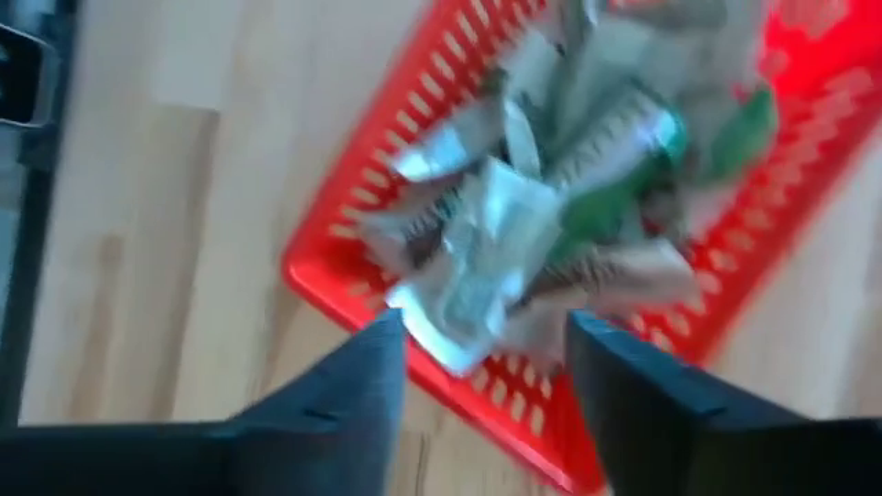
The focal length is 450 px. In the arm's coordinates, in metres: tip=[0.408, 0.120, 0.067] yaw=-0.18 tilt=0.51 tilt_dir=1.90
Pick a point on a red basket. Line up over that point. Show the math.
Red basket: pixel (822, 61)
Spot straight below the gripper: (507, 319)
Gap right in the image ≈ 0.090 m
Gap up in the image ≈ 0.074 m
Image right, in the arm's axes = (cos(yaw), sin(yaw)) = (cos(-0.18), sin(-0.18)) = (0.984, -0.179)
Image up, in the arm's axes = (-sin(yaw), cos(yaw)) = (0.179, 0.984)
Move = gap right × image right + gap up × image up = 0.090 × (0.984, -0.179) + 0.074 × (0.179, 0.984) = (0.102, 0.057) m
Target = tip + move = (0.408, 0.120) + (0.102, 0.057) = (0.510, 0.177) m
Length of the move = √(0.102² + 0.057²) = 0.117 m
Lined up before the move (within 0.02 m)? 0.117 ≥ 0.02, so no
